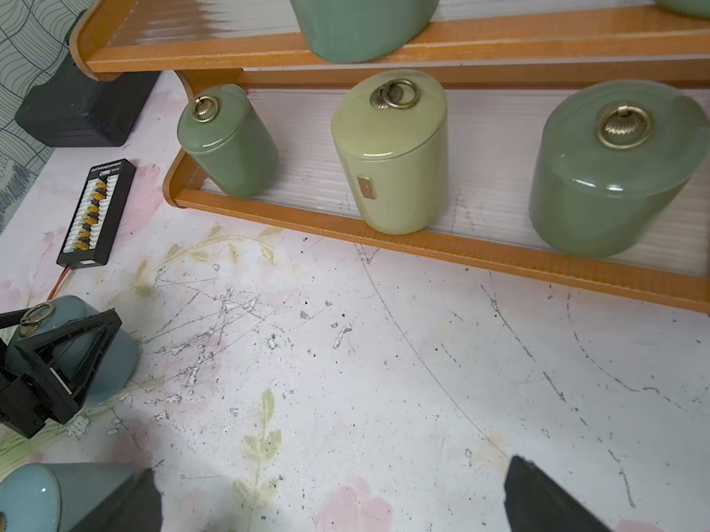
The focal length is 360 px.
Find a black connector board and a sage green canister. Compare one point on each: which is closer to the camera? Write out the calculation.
Black connector board: pixel (89, 239), depth: about 45.5 cm
Sage green canister: pixel (626, 136), depth: about 18.4 cm
Depths: 18.4 < 45.5
Answer: sage green canister
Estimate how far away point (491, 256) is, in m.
0.269
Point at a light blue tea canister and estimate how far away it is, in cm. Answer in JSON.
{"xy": [42, 498], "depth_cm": 24.0}
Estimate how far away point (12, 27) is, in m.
0.563
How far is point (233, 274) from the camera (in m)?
0.377
